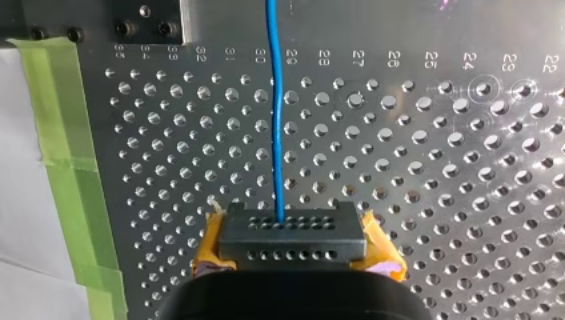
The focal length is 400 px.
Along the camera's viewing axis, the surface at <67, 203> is 0.339 m out.
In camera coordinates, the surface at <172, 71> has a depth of 0.268 m.
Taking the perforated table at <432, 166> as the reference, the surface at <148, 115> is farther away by 0.039 m.
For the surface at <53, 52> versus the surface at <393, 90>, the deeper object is the surface at <53, 52>.
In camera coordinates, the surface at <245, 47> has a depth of 0.249 m.
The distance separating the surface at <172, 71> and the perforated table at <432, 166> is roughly 0.178 m.
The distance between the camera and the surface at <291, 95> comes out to 0.254 m.
